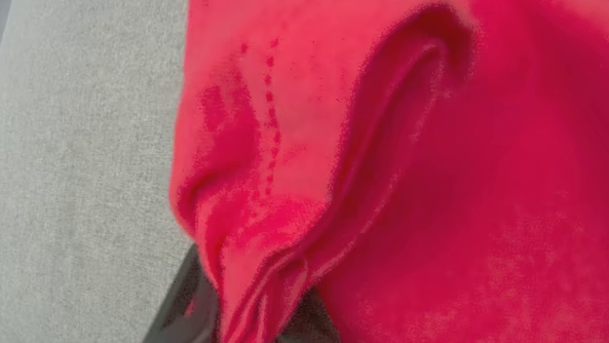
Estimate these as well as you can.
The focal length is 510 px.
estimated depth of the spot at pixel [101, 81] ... 0.291 meters
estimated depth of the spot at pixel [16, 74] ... 0.421 meters
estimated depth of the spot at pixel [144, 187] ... 0.236 meters
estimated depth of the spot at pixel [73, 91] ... 0.317 meters
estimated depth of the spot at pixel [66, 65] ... 0.337 meters
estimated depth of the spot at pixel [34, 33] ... 0.411 meters
